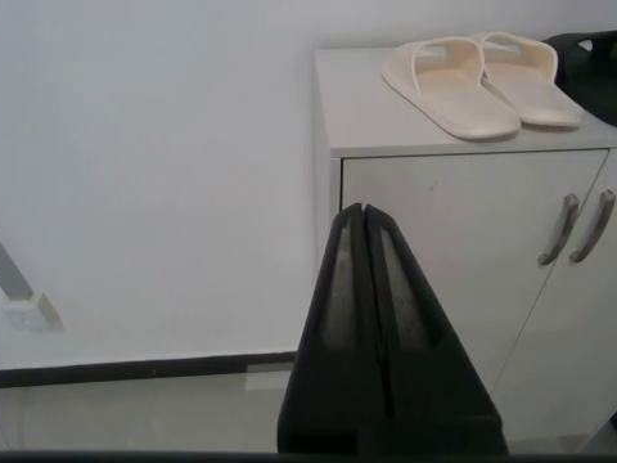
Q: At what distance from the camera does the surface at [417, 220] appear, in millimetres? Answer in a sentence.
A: I'd say 441 millimeters.
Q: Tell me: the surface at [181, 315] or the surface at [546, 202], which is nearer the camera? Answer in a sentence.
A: The surface at [546, 202] is closer.
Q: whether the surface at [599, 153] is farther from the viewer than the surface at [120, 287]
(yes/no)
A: no
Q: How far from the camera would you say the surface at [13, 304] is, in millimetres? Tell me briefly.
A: About 879 millimeters.
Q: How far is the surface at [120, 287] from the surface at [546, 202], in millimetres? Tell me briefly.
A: Around 814 millimeters.
